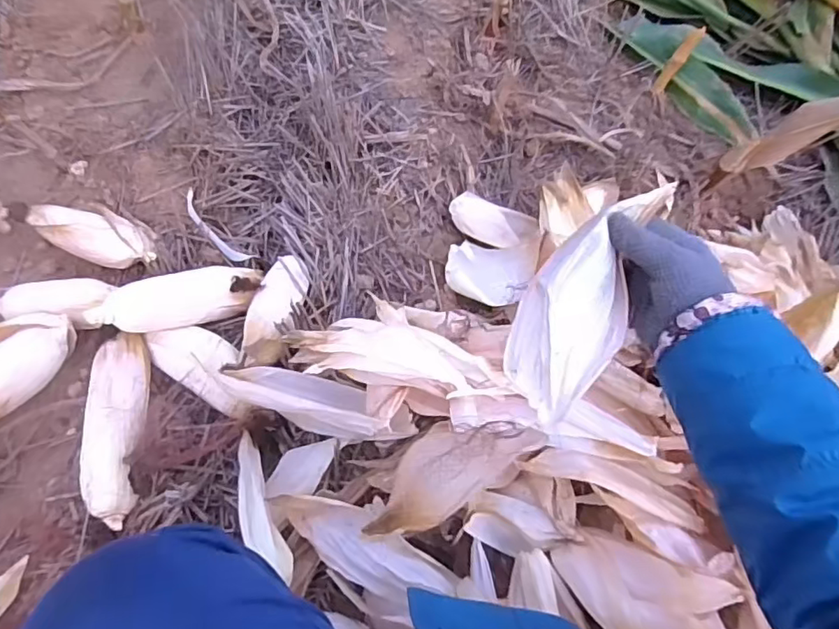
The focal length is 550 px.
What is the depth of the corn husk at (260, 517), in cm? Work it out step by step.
Edges: (241, 435), (290, 585)
True span ~ 16.9 cm
Span in the image = sqrt((290 - 241)**2 + (585 - 435)**2) = 158 px
Distance from the camera = focal length * true span / span in the image = 550 * 16.9 / 158 = 58.8 cm
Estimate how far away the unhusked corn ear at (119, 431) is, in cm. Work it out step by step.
Edges: (127, 332), (103, 522)
True span ~ 23.0 cm
Span in the image = sqrt((127 - 103)**2 + (522 - 332)**2) = 192 px
Distance from the camera = focal length * true span / span in the image = 550 * 23.0 / 192 = 65.9 cm
